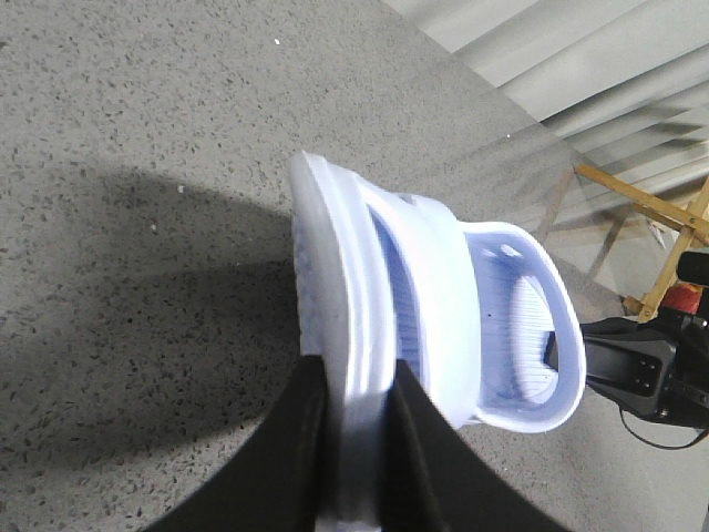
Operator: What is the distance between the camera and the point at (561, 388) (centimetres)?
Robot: About 27.8 centimetres.
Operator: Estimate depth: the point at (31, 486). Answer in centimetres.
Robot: About 16.1 centimetres.
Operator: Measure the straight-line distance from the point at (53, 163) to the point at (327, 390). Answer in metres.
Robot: About 0.152 metres.
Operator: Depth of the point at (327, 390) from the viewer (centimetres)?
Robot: About 10.1 centimetres.
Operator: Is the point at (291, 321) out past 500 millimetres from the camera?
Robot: No.
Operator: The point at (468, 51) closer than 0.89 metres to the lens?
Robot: Yes.
